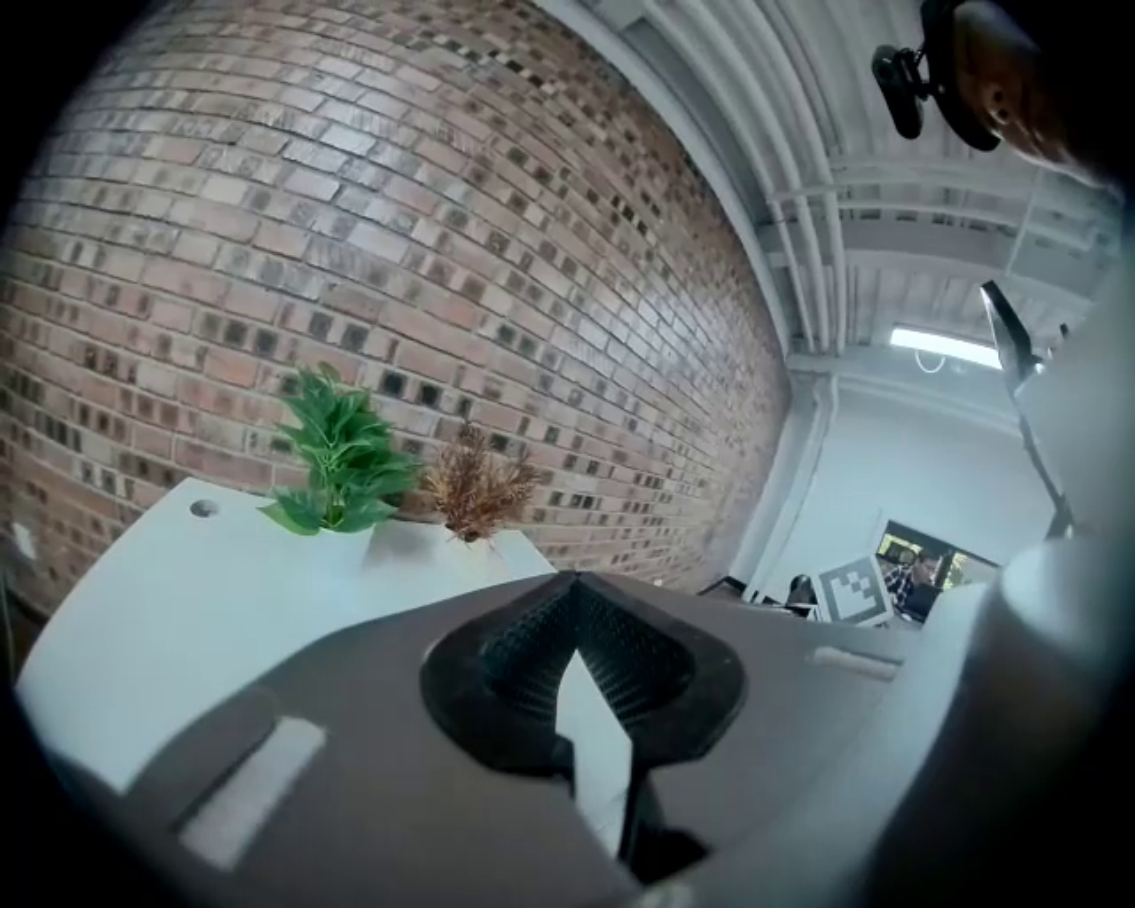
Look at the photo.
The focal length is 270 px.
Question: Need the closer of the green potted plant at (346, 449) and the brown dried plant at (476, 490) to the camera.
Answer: the green potted plant

